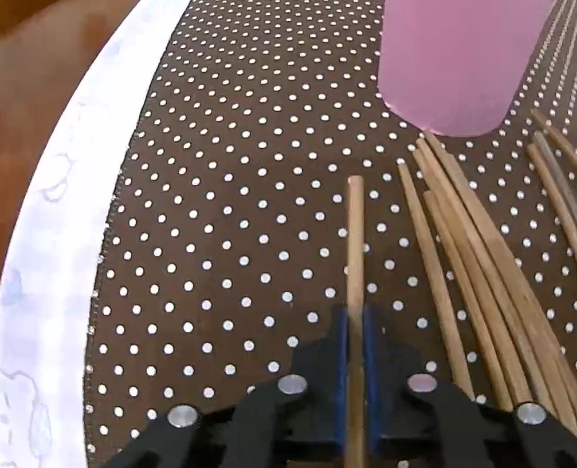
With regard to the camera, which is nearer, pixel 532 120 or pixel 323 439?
pixel 323 439

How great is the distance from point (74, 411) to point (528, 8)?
241 mm

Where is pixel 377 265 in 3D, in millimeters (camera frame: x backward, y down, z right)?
(-128, 12, 33)

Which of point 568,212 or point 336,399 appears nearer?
point 336,399

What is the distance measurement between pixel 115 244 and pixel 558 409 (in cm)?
19.0

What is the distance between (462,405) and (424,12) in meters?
0.14

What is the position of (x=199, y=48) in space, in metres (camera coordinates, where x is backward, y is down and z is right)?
(-0.215, -0.126, -0.067)

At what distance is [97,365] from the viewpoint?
119mm

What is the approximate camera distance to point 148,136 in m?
0.18

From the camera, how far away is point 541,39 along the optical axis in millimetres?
203

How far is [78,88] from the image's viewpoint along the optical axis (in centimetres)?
21.5

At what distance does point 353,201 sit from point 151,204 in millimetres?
90

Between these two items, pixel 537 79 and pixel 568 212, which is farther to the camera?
pixel 537 79

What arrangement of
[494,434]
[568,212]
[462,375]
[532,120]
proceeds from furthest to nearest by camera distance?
[532,120]
[568,212]
[462,375]
[494,434]

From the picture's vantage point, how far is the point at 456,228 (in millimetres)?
128

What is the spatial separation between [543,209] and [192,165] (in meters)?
0.17

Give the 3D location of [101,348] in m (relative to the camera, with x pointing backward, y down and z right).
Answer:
(-0.123, 0.045, -0.077)

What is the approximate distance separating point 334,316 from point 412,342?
3.1 cm

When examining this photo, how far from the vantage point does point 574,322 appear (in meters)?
0.10

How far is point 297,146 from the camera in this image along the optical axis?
160 mm

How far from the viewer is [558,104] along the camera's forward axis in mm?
162

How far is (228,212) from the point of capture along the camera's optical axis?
148mm

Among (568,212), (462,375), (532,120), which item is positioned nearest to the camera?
(462,375)
